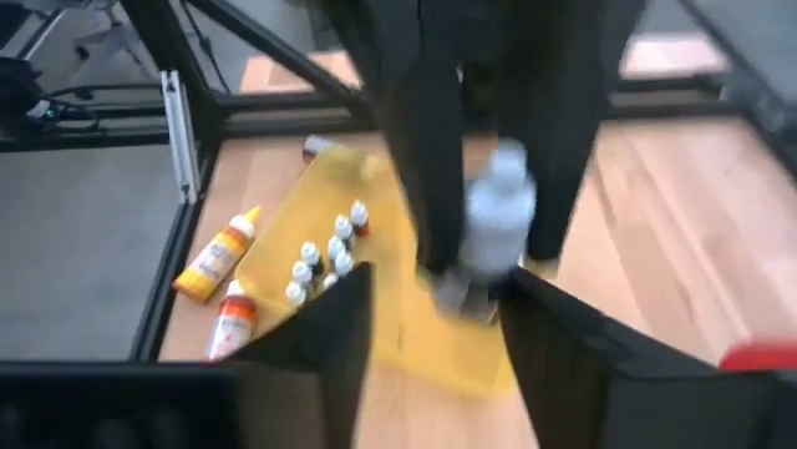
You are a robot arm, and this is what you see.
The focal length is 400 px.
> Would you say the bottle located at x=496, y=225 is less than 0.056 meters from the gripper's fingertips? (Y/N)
Y
